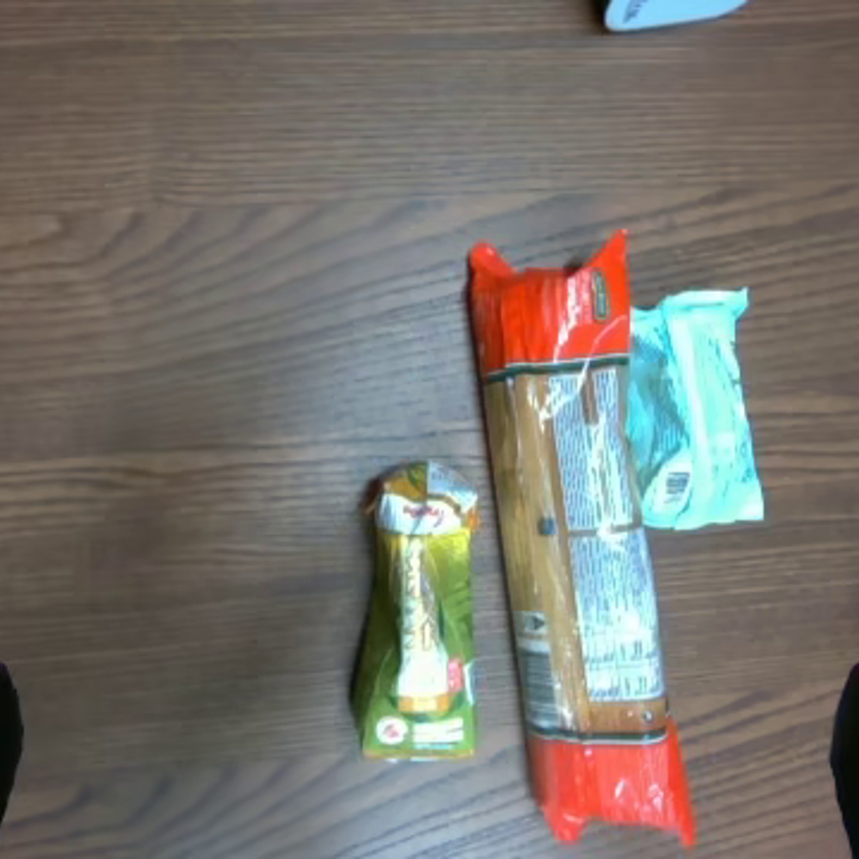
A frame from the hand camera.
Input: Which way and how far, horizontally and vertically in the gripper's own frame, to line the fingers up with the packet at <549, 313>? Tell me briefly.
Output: You'd move 65 mm right and 41 mm down.
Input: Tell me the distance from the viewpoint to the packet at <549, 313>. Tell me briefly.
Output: Its depth is about 372 mm.
